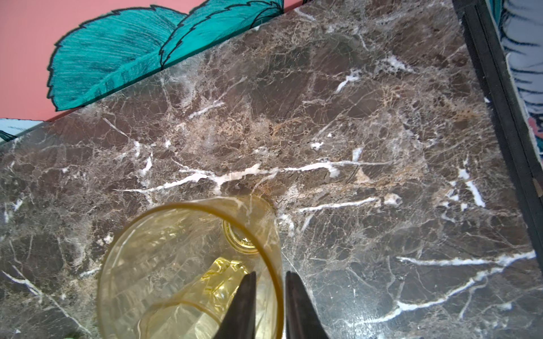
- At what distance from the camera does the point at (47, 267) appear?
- 26.9 cm
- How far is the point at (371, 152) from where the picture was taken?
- 19.9 cm
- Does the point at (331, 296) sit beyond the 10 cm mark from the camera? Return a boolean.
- true
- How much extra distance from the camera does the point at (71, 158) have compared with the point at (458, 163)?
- 7.5 cm
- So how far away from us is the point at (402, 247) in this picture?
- 19.5 cm
